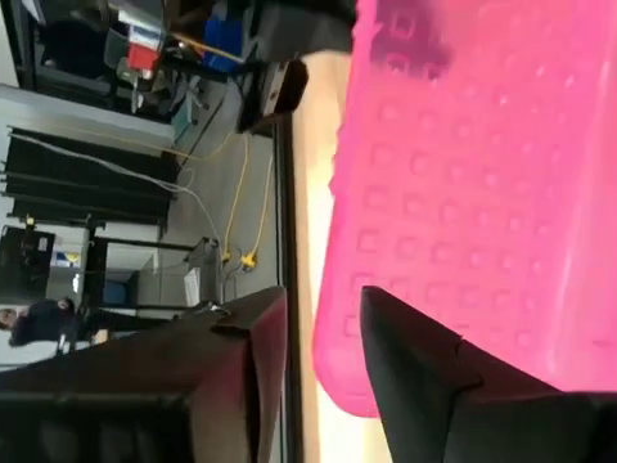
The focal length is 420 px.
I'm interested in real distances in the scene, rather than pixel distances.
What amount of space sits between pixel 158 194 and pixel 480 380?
16.521 feet

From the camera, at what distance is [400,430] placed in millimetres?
85

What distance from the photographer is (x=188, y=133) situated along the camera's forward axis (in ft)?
16.30

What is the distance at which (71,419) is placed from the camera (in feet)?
0.11

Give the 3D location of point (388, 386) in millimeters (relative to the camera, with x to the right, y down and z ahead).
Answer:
(17, 33, 90)

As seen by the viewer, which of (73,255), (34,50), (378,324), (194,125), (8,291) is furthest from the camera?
(194,125)

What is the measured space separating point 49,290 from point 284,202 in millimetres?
3408

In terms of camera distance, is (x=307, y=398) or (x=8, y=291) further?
(x=8, y=291)

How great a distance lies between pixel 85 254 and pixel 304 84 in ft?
11.10

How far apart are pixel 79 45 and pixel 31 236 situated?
2149 millimetres

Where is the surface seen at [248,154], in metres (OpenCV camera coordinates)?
(-0.467, -0.590, 3.206)

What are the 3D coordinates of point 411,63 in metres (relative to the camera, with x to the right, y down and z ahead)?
(0.039, -0.064, 0.161)

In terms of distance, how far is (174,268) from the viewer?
4199mm

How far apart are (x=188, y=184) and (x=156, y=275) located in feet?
3.65

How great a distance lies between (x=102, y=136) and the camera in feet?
14.48

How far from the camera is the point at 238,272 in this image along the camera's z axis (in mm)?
3103

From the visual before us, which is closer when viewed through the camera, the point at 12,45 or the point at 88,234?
the point at 88,234

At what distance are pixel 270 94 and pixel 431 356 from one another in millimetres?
207

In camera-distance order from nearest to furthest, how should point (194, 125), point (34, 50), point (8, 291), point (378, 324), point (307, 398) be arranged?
1. point (378, 324)
2. point (307, 398)
3. point (8, 291)
4. point (34, 50)
5. point (194, 125)

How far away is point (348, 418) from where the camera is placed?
0.36 meters

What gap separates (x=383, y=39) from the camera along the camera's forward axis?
0.16m

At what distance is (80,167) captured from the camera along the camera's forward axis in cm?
421.8

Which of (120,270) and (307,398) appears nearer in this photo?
(307,398)
